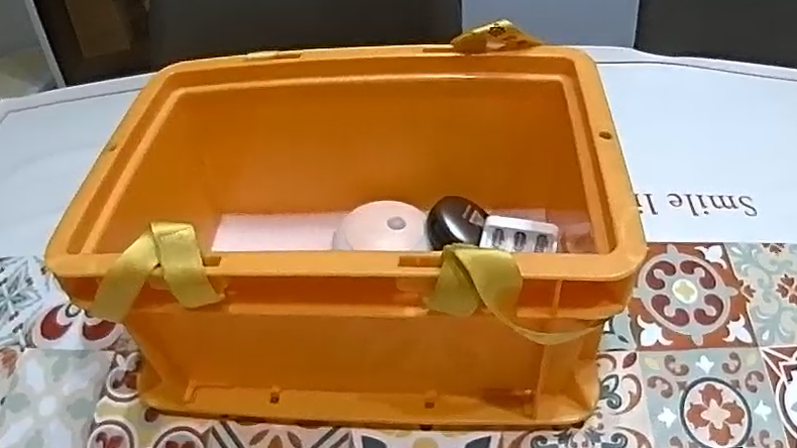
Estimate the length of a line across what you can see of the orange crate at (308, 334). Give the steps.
Real size ≈ 23.3 cm
Edges: (345, 49), (345, 422)
Size in pixels = 422 − 49 = 373 px
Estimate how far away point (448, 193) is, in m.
0.45
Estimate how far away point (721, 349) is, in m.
0.40
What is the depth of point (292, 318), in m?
0.30
